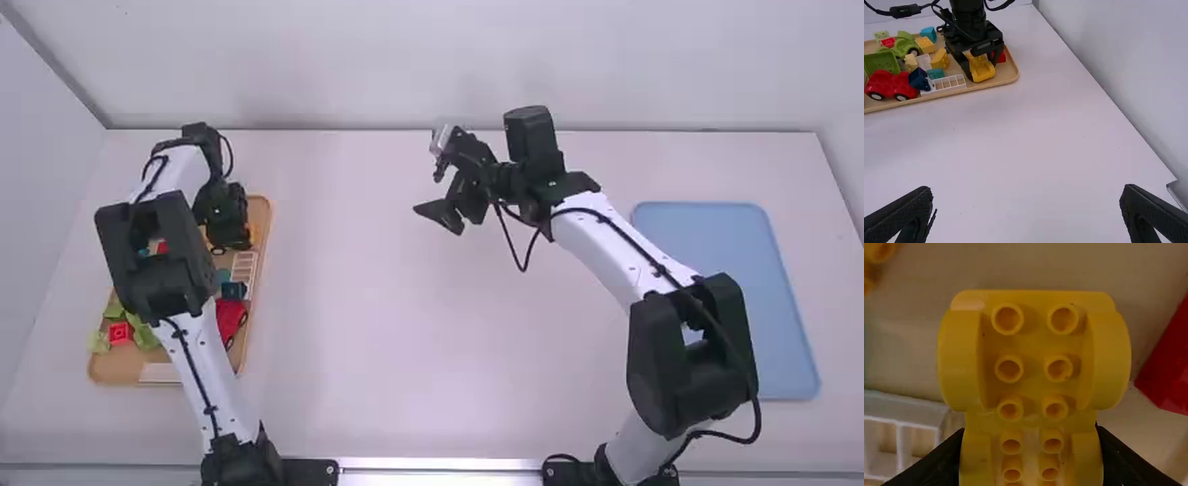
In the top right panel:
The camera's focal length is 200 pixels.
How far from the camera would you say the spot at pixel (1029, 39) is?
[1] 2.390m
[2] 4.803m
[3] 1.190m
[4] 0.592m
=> [4] 0.592m
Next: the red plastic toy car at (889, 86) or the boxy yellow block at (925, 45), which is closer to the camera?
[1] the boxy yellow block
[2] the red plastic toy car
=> [2] the red plastic toy car
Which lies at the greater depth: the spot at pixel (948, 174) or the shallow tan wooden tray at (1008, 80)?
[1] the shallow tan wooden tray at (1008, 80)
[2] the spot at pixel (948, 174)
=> [1] the shallow tan wooden tray at (1008, 80)
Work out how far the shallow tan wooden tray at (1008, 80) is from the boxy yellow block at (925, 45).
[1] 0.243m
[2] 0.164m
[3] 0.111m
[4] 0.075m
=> [1] 0.243m
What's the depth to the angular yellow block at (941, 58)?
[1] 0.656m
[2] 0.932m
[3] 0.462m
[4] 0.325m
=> [3] 0.462m
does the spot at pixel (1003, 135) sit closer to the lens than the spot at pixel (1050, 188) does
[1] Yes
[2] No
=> [2] No
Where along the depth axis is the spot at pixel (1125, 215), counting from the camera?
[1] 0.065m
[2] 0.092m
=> [2] 0.092m
